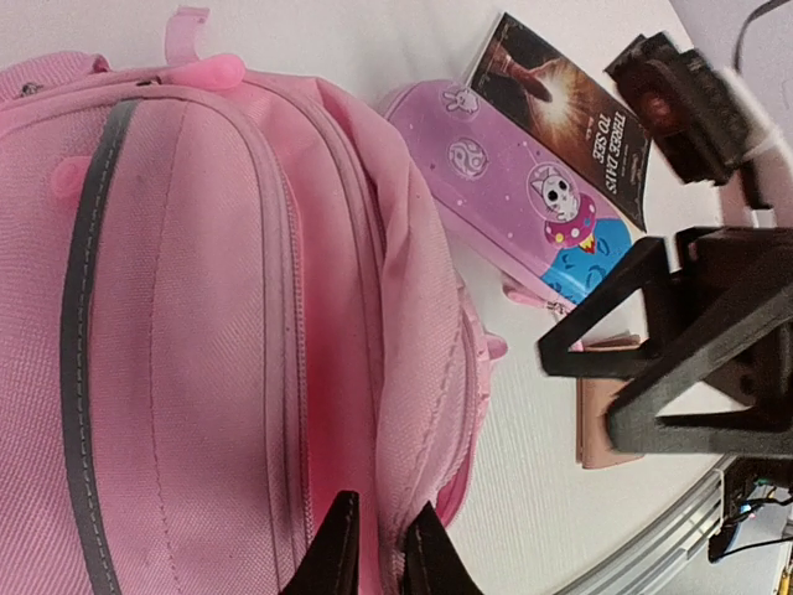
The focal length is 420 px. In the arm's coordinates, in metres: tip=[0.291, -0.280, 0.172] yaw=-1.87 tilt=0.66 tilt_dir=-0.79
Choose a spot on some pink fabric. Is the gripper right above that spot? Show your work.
Pink fabric: at (397, 371)
Going straight down, the gripper lands at: (294, 405)
Offset right in the picture ≈ 0.000 m
Offset up in the picture ≈ 0.034 m
Picture right, in the arm's axes = (cos(yaw), sin(yaw)) = (cos(-1.87), sin(-1.87)) = (-0.295, -0.956)
Picture up, in the arm's axes = (-sin(yaw), cos(yaw)) = (0.956, -0.295)
Move = offset right · picture right + offset up · picture up = 0.000 · (-0.295, -0.956) + 0.034 · (0.956, -0.295) = (0.033, -0.010) m
Goal = tip + move = (0.291, -0.280) + (0.033, -0.010) = (0.324, -0.290) m
Distance to move = √(0.033² + (-0.010)²) = 0.034 m
Lined up (within 0.02 m)? 0.034 ≥ 0.02, so no
